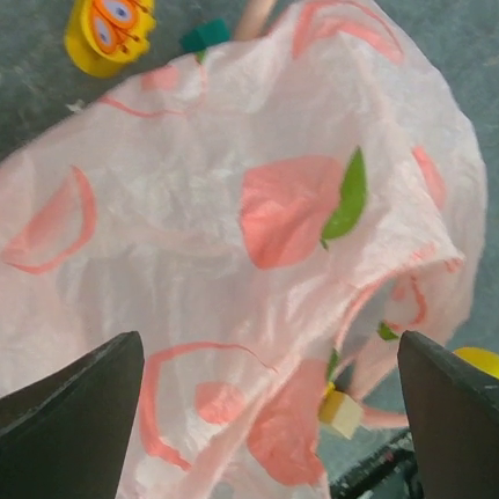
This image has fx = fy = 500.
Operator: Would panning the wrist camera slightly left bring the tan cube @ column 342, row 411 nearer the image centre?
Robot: no
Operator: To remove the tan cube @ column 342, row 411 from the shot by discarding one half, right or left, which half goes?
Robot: right
